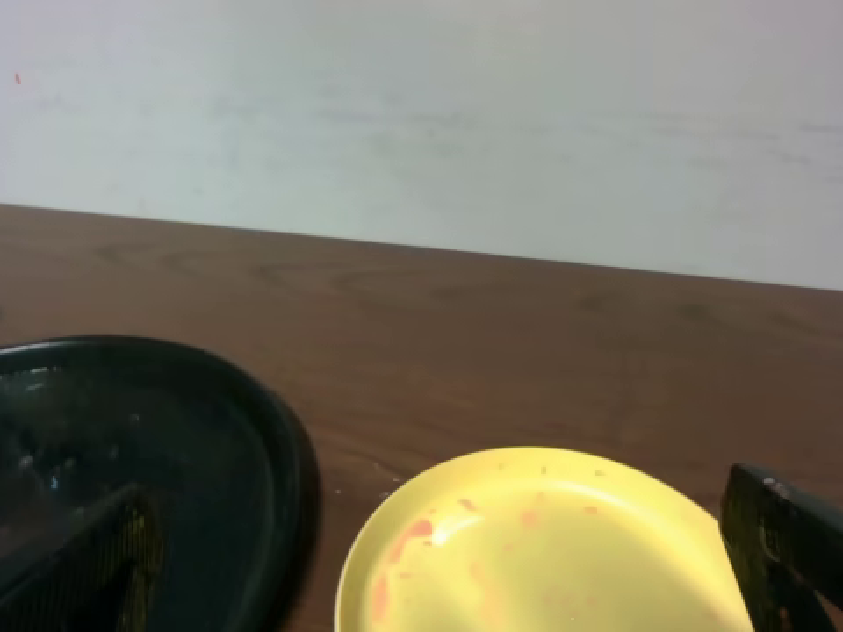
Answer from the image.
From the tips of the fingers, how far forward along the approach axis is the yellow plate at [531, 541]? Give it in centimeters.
Around 14.5 cm forward.

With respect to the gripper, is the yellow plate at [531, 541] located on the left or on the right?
Right, no doubt.

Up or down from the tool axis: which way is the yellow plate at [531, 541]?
It's down.

